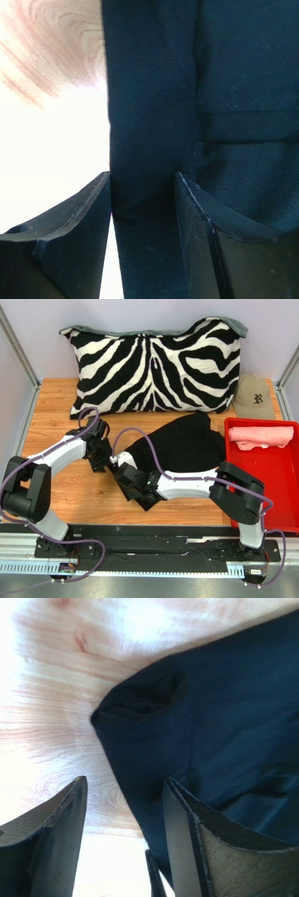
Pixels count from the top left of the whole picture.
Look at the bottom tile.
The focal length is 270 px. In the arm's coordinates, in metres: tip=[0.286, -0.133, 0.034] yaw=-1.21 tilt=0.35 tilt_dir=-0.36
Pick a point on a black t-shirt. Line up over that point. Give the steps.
Black t-shirt: at (262, 722)
Where the gripper would land: (118, 766)
Gap right in the image ≈ 0.102 m
Gap up in the image ≈ 0.012 m
Image right, in the arm's axes = (cos(yaw), sin(yaw)) = (cos(-1.21), sin(-1.21)) = (0.353, -0.936)
Image up, in the arm's axes = (-sin(yaw), cos(yaw)) = (0.936, 0.353)
Move = gap right × image right + gap up × image up = 0.102 × (0.353, -0.936) + 0.012 × (0.936, 0.353) = (0.047, -0.091) m
New position = tip + move = (0.286, -0.133) + (0.047, -0.091) = (0.333, -0.224) m
Distance to move = √(0.047² + (-0.091)²) = 0.102 m
Lined up before the move (within 0.02 m)? 0.102 ≥ 0.02, so no
